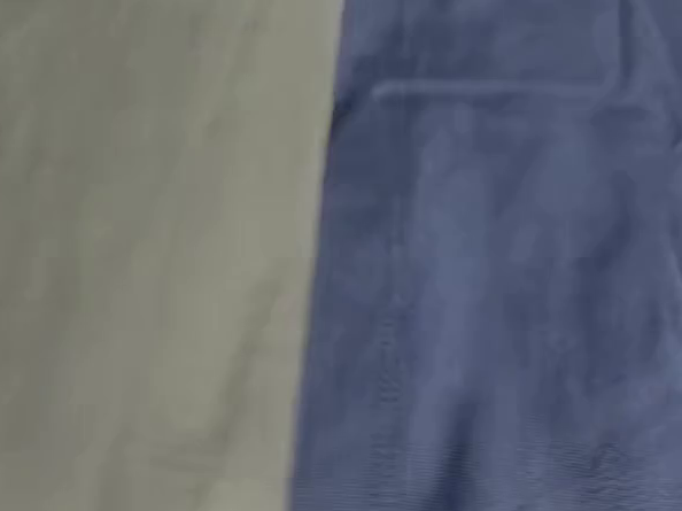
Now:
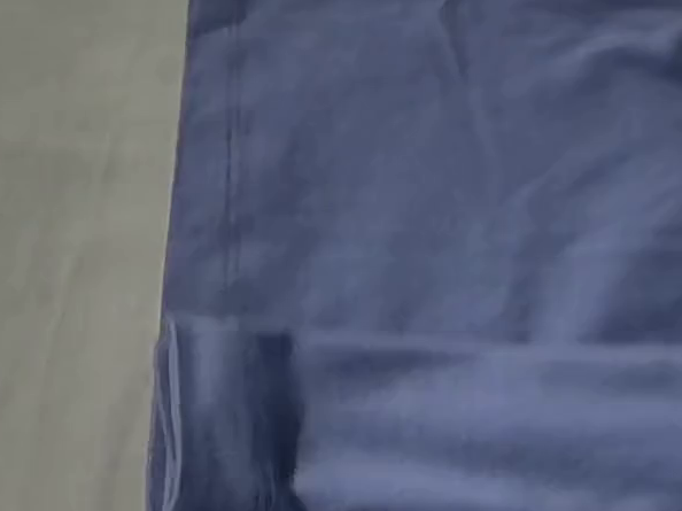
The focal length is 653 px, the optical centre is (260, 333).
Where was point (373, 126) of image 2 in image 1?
[540, 13]
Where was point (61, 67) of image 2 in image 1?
out of view
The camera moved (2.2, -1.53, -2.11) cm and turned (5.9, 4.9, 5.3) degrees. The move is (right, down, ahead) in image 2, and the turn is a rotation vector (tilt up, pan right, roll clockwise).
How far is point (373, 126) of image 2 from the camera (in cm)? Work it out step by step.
Match in image 1: (540, 13)
Lens distortion: too large to triangulate
Estimated depth ≈ 19.8 cm
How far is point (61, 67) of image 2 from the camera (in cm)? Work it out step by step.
Match in image 1: out of view, so can't triangulate
Estimated depth ≈ 22.0 cm
